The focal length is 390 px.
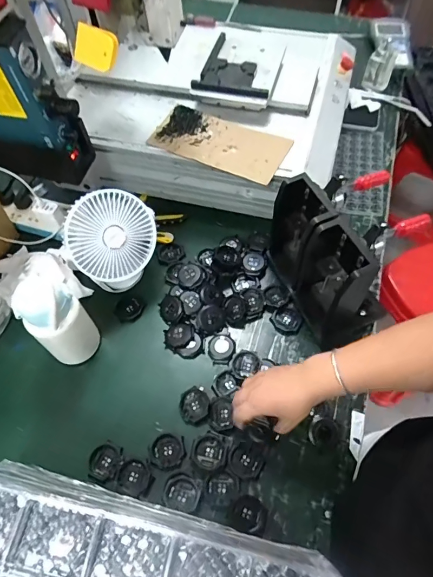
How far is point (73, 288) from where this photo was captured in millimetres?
725

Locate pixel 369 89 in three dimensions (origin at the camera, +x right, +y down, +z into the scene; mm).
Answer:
(387, -503, 992)

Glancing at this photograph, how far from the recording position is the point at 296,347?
2.204 ft

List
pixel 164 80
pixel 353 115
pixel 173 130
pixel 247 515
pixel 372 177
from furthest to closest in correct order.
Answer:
1. pixel 353 115
2. pixel 164 80
3. pixel 173 130
4. pixel 372 177
5. pixel 247 515

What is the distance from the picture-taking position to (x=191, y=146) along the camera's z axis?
71.9cm

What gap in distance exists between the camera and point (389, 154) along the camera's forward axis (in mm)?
909

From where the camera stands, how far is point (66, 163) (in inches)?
26.22

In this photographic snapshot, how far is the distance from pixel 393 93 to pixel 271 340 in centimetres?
76.5

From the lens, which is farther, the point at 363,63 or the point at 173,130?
the point at 363,63

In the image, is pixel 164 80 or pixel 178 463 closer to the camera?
pixel 178 463

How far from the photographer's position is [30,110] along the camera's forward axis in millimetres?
593

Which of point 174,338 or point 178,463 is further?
point 174,338

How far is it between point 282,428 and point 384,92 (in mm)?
896

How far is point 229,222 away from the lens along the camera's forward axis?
0.81 metres

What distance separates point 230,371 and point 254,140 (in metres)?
0.42

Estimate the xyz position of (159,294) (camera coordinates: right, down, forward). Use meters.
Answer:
(-0.105, 0.011, 0.731)

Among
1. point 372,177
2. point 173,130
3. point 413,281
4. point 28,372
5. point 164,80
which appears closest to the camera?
point 372,177

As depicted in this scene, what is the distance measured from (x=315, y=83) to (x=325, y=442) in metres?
0.66

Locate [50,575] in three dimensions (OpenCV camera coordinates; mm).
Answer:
(-146, 253, 347)

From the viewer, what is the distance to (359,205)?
0.84 metres

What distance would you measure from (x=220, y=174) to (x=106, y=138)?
230mm

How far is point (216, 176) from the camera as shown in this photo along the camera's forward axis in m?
0.73

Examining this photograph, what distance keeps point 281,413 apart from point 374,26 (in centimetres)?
115.5
